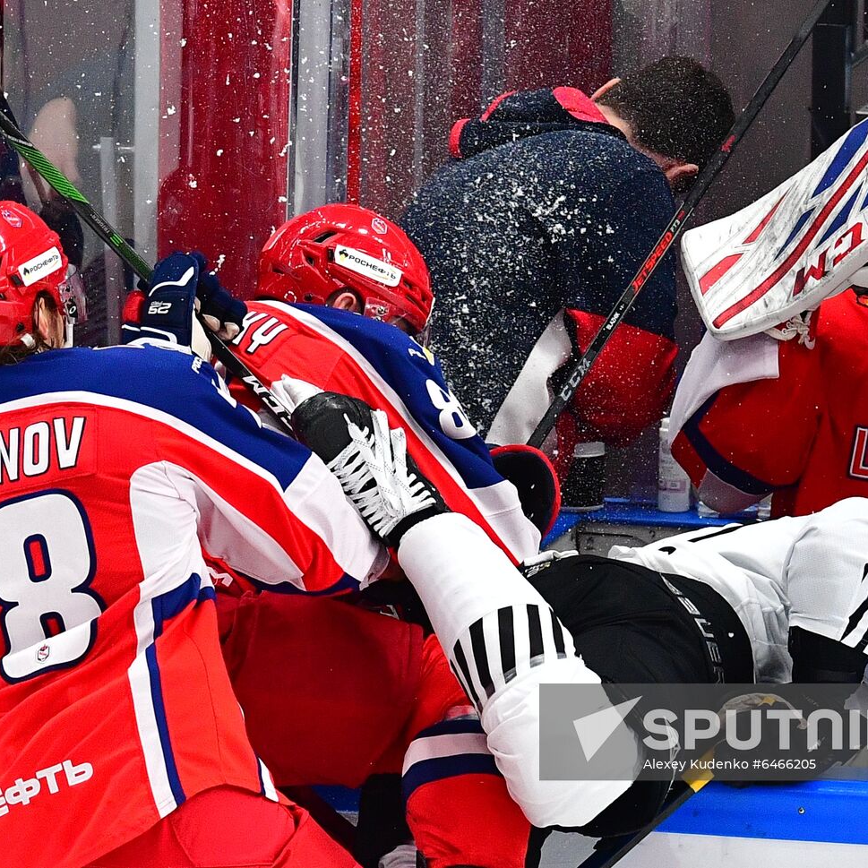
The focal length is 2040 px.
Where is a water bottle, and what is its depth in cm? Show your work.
Position in the image: (672, 476)
Edge pixels: (663, 420), (676, 511)
Size in pixels = sqrt((676 - 663)^2 + (511 - 420)^2) = 92 px
Physical size ≈ 18.2 cm
Depth = focal length * physical size / size in pixels = 2040 * 18.2 / 92 = 403.6 cm
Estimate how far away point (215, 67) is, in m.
3.691
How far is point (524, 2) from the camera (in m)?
4.127
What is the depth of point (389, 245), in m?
3.170
